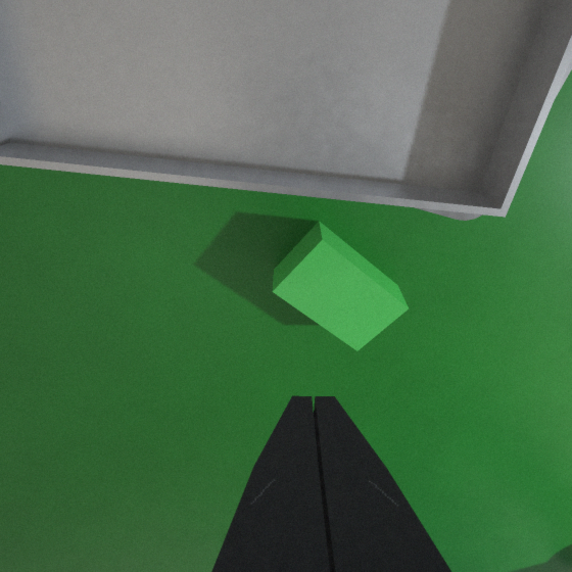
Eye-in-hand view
Question: Report the depth value at the block seen at x=338, y=288. Report lengths in cm. Roughly is fine.
Answer: 16 centimeters, roughly.

Question: Say the depth of the spot at pixel x=59, y=311. Report lengths in cm. Roughly is fine.
Answer: Close to 19 centimeters.

Question: Quick one: how much further out is the spot at pixel x=171, y=216 than the spot at pixel x=42, y=157? Report lengths in cm. Roughly is fine.
Answer: Close to 3 centimeters.

Question: Can you tell if the spot at pixel x=370, y=229 is closer to the camera than the spot at pixel x=329, y=122? (Y/N)
Answer: N

Question: How far away from the viewer does the spot at pixel x=190, y=465 sit? Report lengths in cm. Roughly is fine.
Answer: Roughly 25 centimeters.

